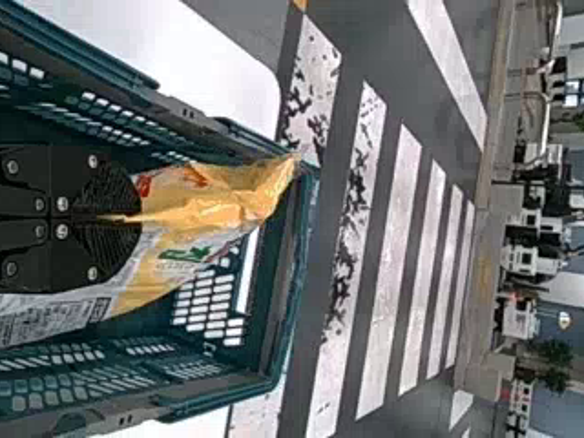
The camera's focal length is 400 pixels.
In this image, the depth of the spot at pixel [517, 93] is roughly 6.03 m.
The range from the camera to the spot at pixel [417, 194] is 3.57 m.
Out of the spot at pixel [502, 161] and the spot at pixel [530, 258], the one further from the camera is the spot at pixel [530, 258].
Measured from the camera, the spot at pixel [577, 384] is 11.82 m away.
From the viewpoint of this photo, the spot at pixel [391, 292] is 3.28 m away.
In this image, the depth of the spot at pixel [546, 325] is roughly 12.62 m.
